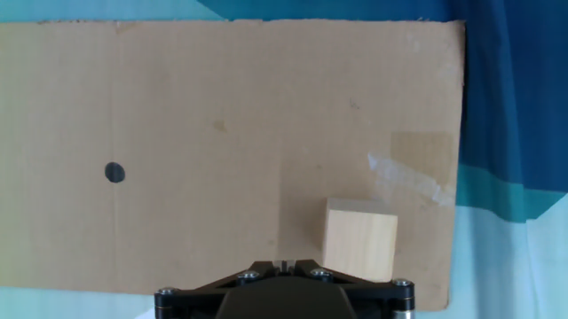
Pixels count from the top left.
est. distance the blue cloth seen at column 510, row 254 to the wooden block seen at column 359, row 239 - 0.156 metres.
